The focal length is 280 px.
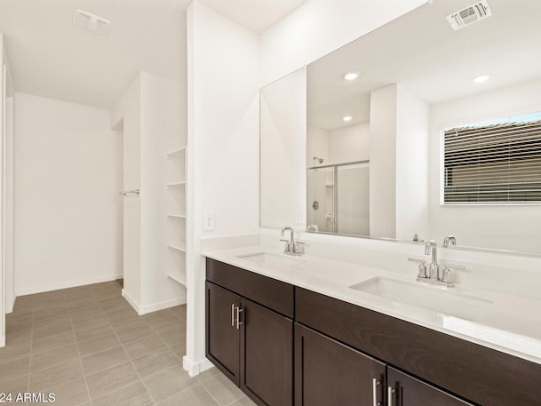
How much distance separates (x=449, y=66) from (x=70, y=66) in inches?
133

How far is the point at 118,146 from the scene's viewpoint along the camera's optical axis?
436 centimetres

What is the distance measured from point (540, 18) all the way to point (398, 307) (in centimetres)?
127

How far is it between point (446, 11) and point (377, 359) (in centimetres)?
157

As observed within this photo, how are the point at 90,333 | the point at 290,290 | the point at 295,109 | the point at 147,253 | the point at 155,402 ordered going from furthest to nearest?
the point at 147,253 → the point at 90,333 → the point at 295,109 → the point at 155,402 → the point at 290,290

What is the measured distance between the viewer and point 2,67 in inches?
94.1

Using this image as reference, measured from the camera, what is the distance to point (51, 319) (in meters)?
2.92

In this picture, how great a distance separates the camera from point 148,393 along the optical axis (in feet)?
5.95

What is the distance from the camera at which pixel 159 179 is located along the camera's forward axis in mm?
3229

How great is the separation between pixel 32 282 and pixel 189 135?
3.41 meters

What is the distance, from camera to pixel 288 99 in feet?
7.11

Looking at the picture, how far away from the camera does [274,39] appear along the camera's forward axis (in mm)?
2257

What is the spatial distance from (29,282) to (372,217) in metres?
4.37

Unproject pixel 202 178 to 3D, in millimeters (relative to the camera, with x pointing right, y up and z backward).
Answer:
(-486, 178, -2038)

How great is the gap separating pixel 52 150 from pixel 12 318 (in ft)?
7.01

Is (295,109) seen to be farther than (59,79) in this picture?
No

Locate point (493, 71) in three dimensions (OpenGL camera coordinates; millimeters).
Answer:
(973, 574, -1248)

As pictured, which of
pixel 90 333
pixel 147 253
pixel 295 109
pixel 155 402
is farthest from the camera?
pixel 147 253

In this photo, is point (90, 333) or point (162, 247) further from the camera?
point (162, 247)

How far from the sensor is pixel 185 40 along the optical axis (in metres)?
2.50

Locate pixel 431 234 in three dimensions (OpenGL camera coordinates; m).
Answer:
(0.81, -0.16, -1.43)

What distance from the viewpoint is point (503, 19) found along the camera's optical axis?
122 centimetres

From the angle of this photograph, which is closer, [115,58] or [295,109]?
[295,109]
